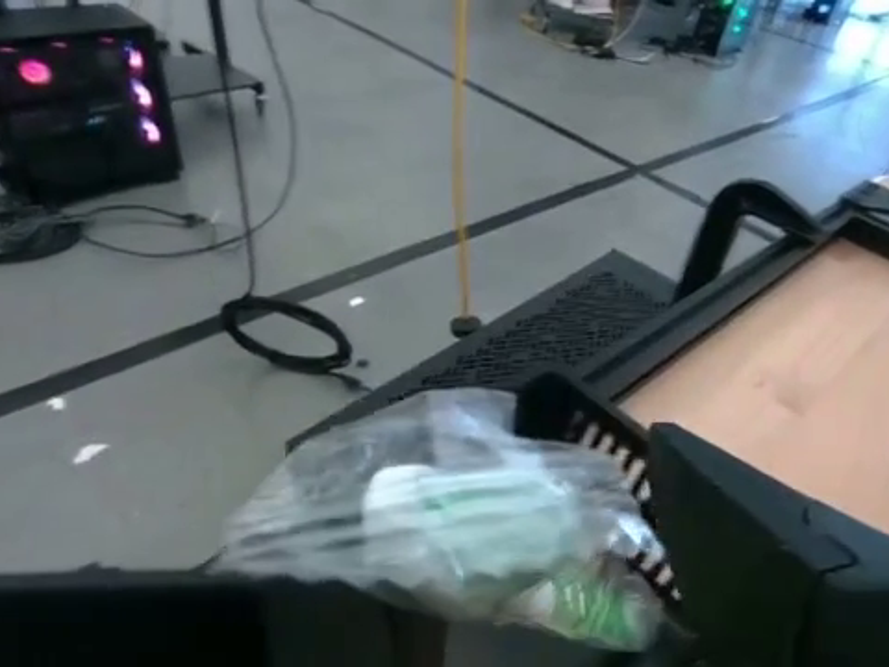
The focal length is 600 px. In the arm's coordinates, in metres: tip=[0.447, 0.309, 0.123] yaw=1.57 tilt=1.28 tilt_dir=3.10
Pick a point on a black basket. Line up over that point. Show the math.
Black basket: pixel (560, 415)
Where the gripper would land: below the picture
Gap right in the picture ≈ 0.022 m
Gap up in the picture ≈ 0.083 m
Picture right, in the arm's axes = (cos(yaw), sin(yaw)) = (cos(1.57), sin(1.57)) = (0.001, 1.000)
Picture up, in the arm's axes = (-sin(yaw), cos(yaw)) = (-1.000, 0.001)
Move = gap right * picture right + gap up * picture up = 0.022 * (0.001, 1.000) + 0.083 * (-1.000, 0.001) = (-0.083, 0.022) m
Target = tip + move = (0.447, 0.309) + (-0.083, 0.022) = (0.364, 0.331) m
Distance to move = sqrt((-0.083)^2 + 0.022^2) = 0.086 m
Lined up to begin with (within 0.02 m)? 0.086 >= 0.02, so no
